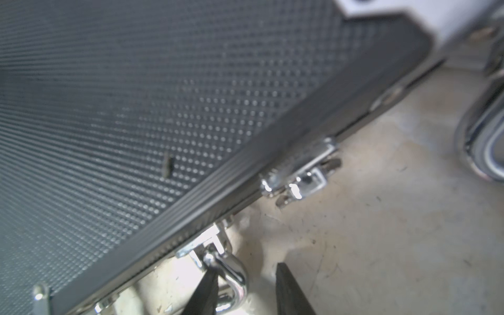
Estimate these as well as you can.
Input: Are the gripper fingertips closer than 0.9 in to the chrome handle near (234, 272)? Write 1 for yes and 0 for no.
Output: 1
